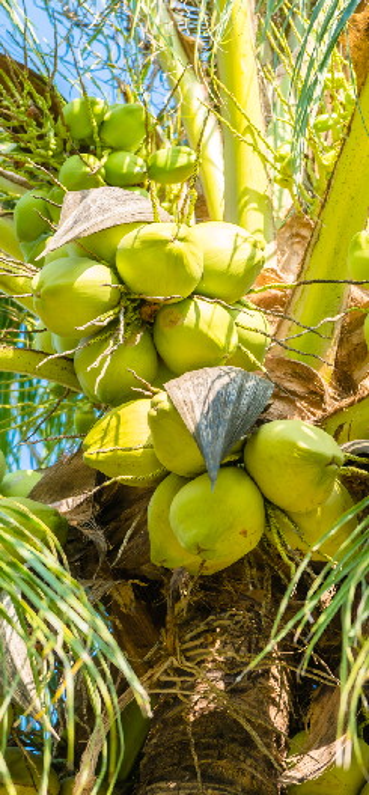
Estimate the distance between the camera and the spot at (71, 121). Use m.
Answer: 3.2
dist the cluster of green coconut located at (237, 493) to the dried palm sheath located at (100, 214) in m?
Answer: 0.8
Could you figure out which of the dried palm sheath located at (100, 214) and the spot at (86, 512) is farther away?
Answer: spot at (86, 512)
The cluster of green coconut located at (237, 493) is how far from the camera in m?
Answer: 2.5
Please tell me the depth of the green coconut located at (292, 464) as seen from the camera. Use m.
Answer: 2.5
which one closer to camera, the spot at (344, 188) or the spot at (151, 274)?
Answer: spot at (151, 274)
If I drew a straight line from the spot at (344, 188) to the green coconut located at (292, 464), how long would it be in m?
Answer: 1.1
